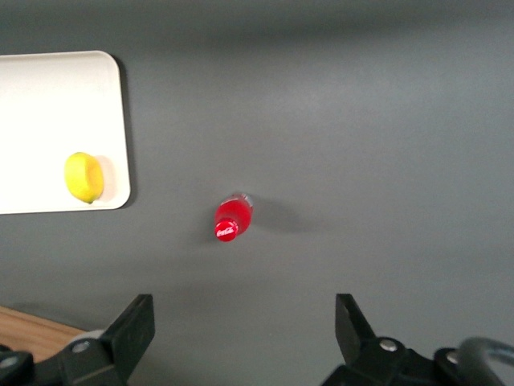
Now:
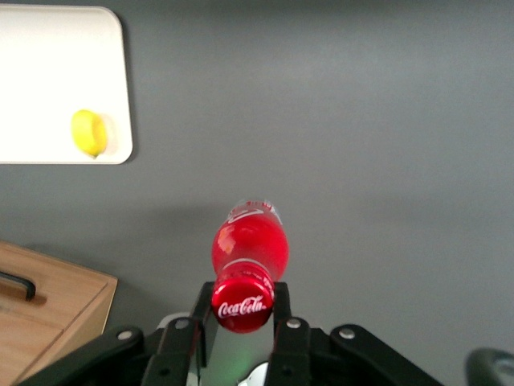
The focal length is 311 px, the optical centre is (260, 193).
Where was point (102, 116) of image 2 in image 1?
[98, 158]
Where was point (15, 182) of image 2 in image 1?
[5, 235]
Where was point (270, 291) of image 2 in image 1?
moved
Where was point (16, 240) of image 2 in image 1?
[2, 300]
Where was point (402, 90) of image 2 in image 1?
[419, 112]
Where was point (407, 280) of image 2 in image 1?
[452, 329]
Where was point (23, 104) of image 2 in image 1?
[18, 152]
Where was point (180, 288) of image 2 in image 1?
[185, 349]
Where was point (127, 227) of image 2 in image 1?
[124, 280]
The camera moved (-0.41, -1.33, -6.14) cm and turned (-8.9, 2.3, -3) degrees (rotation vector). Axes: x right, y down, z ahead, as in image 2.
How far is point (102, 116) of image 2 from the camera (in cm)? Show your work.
Match in image 1: (98, 158)
Lens distortion: small
With the camera's turn undone = (98, 158) rotated by (8.9, -2.3, 3) degrees = (80, 97)
Disparity in x = 80 - 102 = -22 px
Pixels from centre = 80 - 260 = -180 px
Depth = (focal length * move right - pixels from centre * move ahead) / disparity = (311 * (-0.41) - (-180) * (-6.14)) / (-22) = (-127.51 - 1105.2) / (-22) = -1232.71 / (-22) = 56.0 cm
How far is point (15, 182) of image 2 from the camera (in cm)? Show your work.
Match in image 1: (5, 235)
Lens distortion: small
With the camera's turn undone = (5, 235) rotated by (8.9, -2.3, 3) degrees = (-16, 173)
Disparity in x = -16 - 15 = -31 px
Pixels from centre = -16 - 260 = -276 px
Depth = (focal length * move right - pixels from centre * move ahead) / disparity = (311 * (-0.41) - (-276) * (-6.14)) / (-31) = (-127.51 - 1694.64) / (-31) = -1822.15 / (-31) = 58.8 cm
